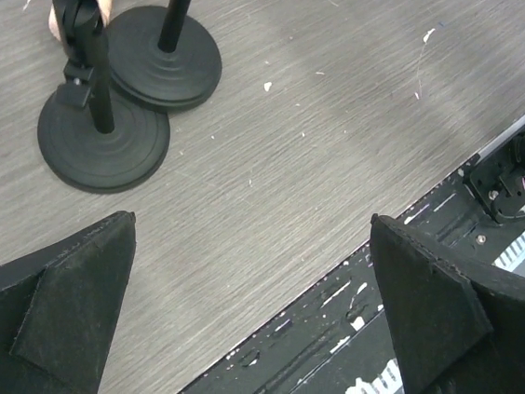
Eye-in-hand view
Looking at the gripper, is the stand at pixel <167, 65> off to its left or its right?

The stand at pixel <167, 65>? left.

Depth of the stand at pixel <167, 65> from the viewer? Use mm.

Maybe 361 millimetres.

